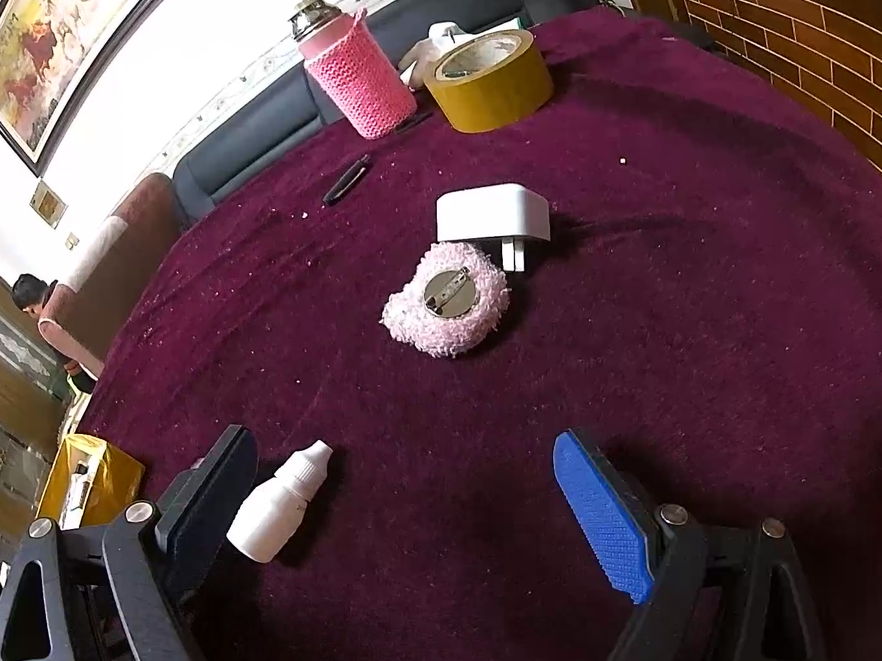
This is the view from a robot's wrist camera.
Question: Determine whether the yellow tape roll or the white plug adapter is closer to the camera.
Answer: The white plug adapter.

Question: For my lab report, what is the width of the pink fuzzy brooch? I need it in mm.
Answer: 50 millimetres.

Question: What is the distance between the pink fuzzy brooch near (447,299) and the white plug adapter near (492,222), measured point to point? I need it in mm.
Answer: 40 millimetres.

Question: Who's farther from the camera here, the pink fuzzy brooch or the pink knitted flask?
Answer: The pink knitted flask.

